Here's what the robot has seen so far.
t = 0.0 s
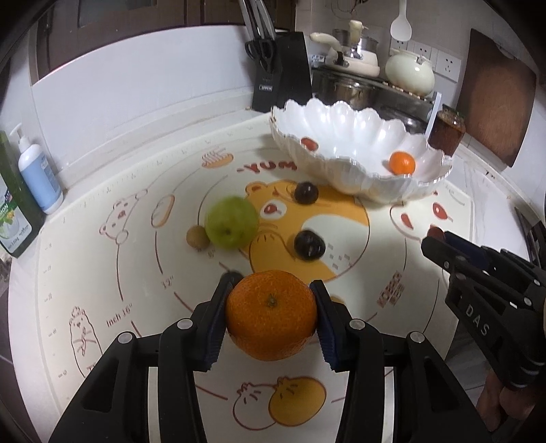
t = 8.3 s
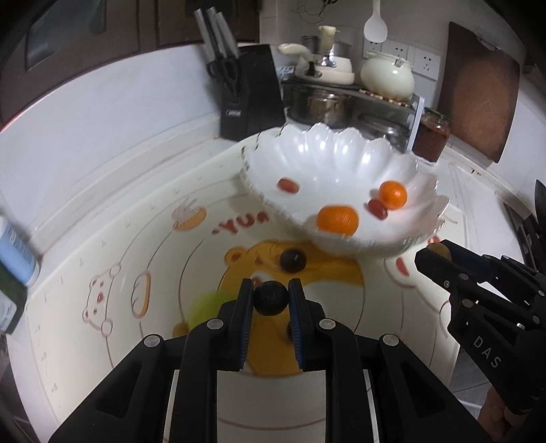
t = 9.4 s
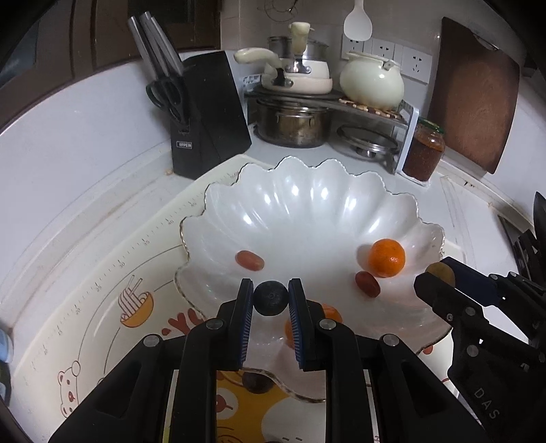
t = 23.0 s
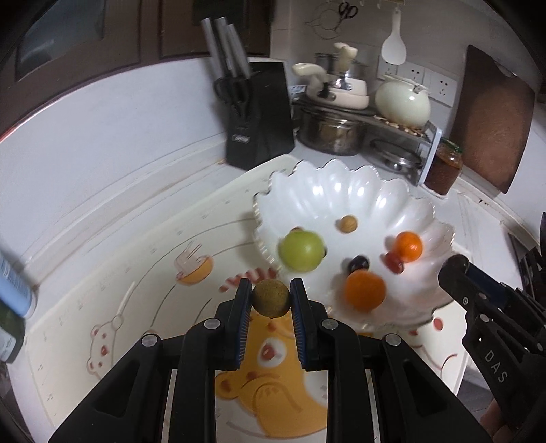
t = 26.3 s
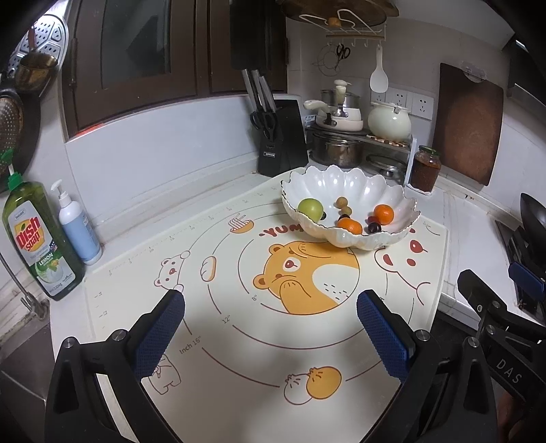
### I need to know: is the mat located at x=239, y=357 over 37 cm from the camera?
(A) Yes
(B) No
B

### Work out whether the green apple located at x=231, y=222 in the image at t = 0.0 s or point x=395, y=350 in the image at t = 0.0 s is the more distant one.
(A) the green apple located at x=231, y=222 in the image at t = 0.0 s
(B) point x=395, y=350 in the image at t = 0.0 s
A

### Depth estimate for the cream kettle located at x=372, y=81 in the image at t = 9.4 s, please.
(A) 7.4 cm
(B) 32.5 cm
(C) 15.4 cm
B

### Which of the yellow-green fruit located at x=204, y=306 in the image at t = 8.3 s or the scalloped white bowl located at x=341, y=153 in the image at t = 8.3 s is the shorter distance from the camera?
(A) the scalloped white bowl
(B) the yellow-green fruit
B

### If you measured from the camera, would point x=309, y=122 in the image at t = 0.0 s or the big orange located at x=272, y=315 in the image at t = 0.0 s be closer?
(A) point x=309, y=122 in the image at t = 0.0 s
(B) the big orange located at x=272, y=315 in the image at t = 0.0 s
B

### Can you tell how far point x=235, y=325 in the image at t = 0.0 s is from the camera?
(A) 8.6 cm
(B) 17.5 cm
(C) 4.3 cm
A

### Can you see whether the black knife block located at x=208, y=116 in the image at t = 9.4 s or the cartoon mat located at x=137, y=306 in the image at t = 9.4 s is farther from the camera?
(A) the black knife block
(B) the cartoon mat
A

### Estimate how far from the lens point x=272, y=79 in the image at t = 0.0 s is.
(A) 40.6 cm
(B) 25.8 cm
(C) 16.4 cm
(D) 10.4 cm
A

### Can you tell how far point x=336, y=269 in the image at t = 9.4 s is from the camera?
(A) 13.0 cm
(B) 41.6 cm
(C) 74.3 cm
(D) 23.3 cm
D

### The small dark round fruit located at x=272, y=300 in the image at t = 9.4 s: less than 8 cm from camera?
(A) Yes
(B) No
B

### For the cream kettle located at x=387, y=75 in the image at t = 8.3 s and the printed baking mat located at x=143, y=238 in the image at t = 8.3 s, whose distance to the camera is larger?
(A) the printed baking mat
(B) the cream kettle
B

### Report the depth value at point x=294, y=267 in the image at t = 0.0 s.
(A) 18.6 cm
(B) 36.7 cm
A

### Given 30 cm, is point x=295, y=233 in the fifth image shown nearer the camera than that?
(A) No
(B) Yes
A

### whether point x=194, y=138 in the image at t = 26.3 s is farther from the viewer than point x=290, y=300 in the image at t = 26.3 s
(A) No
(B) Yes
B

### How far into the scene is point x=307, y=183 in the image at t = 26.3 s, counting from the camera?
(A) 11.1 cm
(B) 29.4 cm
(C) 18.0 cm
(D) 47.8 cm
D

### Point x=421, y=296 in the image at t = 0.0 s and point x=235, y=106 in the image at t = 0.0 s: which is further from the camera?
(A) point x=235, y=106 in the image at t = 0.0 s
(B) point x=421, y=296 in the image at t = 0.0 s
A

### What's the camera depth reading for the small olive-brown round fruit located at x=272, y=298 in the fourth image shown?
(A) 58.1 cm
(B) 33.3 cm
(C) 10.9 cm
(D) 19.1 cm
C

